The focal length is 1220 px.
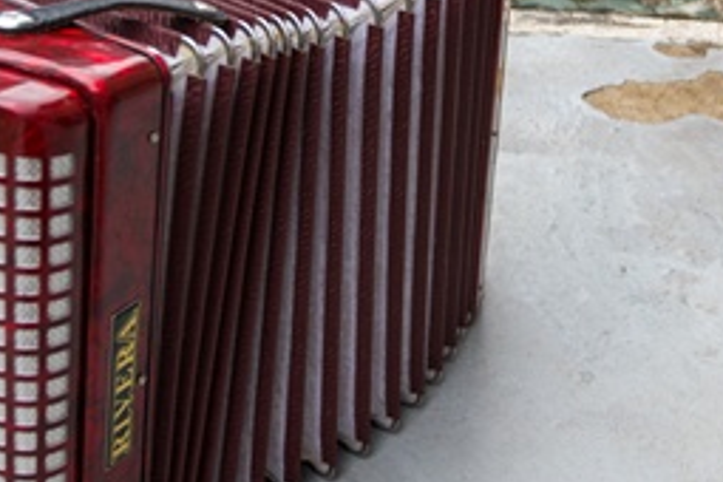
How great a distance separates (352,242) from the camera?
1770mm

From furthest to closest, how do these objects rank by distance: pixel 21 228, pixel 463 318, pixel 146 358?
pixel 463 318 > pixel 146 358 > pixel 21 228

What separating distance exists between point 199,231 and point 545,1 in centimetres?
262

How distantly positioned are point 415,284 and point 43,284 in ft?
2.91

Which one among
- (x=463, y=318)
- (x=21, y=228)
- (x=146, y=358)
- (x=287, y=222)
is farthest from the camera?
(x=463, y=318)

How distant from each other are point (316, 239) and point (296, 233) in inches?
2.4

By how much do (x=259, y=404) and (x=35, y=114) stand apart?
0.73 meters

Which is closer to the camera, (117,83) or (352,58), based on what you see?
(117,83)

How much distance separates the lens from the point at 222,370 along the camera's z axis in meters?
1.58

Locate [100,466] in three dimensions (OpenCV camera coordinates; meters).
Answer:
(-0.29, 0.25, 1.34)

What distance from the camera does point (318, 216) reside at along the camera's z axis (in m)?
1.69

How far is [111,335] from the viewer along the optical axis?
4.18ft

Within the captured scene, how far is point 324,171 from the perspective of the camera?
1.67 meters

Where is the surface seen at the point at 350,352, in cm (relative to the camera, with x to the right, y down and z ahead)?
(-2, 17, 186)

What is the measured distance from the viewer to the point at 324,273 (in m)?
1.74

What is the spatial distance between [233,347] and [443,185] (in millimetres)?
530

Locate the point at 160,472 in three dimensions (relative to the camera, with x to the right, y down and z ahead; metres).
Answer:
(-0.25, 0.29, 1.52)

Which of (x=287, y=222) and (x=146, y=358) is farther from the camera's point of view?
(x=287, y=222)

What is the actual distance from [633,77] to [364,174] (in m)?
1.76

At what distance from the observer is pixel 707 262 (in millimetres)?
2534

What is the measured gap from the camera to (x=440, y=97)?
72.8 inches
